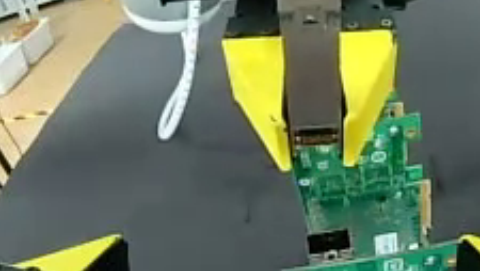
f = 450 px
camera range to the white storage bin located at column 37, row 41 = 308.4 cm
